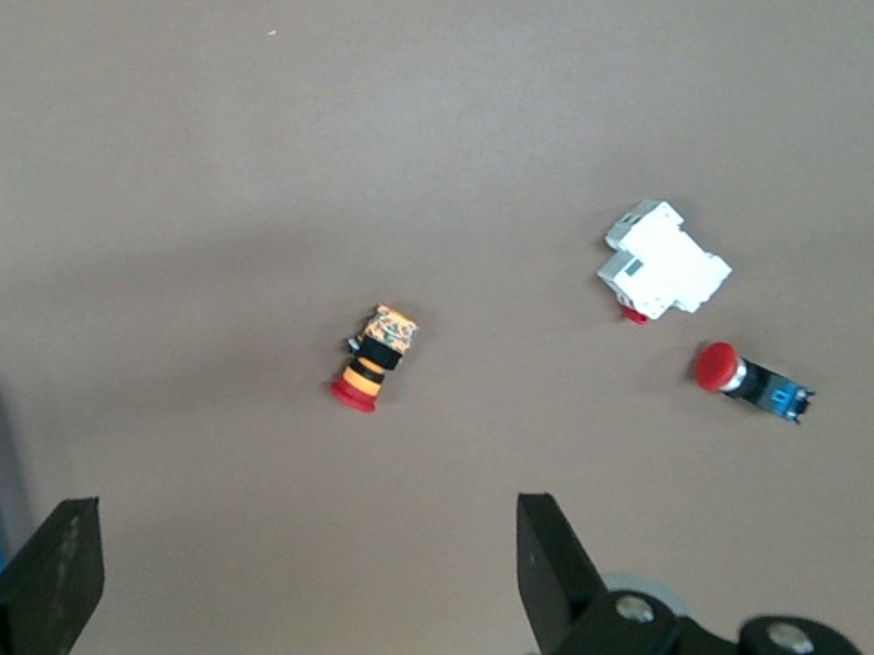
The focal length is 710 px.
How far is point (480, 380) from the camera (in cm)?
55.0
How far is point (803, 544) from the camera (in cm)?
56.7
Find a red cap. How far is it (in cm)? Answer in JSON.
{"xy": [719, 362], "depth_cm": 52.1}
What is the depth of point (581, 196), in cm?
53.5
